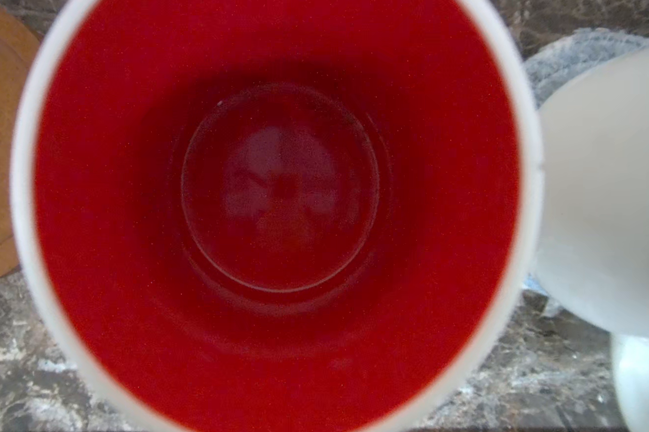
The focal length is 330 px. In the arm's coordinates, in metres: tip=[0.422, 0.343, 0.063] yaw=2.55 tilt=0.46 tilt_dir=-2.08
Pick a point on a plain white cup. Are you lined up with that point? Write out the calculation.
Plain white cup: at (646, 255)
Going straight down, the gripper lands at: (283, 323)
Gap right in the image: about 0.092 m
Gap up in the image: about 0.037 m
Image right, in the arm's axes = (cos(yaw), sin(yaw)) = (cos(2.55), sin(2.55)) = (-0.830, 0.558)
Image up, in the arm's axes = (-sin(yaw), cos(yaw)) = (-0.558, -0.830)
Move = gap right * image right + gap up * image up = 0.092 * (-0.830, 0.558) + 0.037 * (-0.558, -0.830) = (-0.097, 0.021) m
New position = tip + move = (0.422, 0.343) + (-0.097, 0.021) = (0.325, 0.364) m
Distance to move = sqrt((-0.097)^2 + 0.021^2) = 0.099 m
Lined up (within 0.02 m)? 0.099 >= 0.02, so no
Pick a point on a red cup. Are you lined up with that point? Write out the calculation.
Red cup: at (278, 172)
Going straight down, the gripper lands at: (283, 323)
Gap right in the image: about -0.002 m
Gap up in the image: about 0.059 m
Image right, in the arm's axes = (cos(yaw), sin(yaw)) = (cos(2.55), sin(2.55)) = (-0.830, 0.558)
Image up, in the arm's axes = (-sin(yaw), cos(yaw)) = (-0.558, -0.830)
Move = gap right * image right + gap up * image up = -0.002 * (-0.830, 0.558) + 0.059 * (-0.558, -0.830) = (-0.031, -0.050) m
New position = tip + move = (0.422, 0.343) + (-0.031, -0.050) = (0.391, 0.293) m
Distance to move = sqrt((-0.031)^2 + (-0.050)^2) = 0.059 m
Lined up (within 0.02 m)? 0.059 >= 0.02, so no
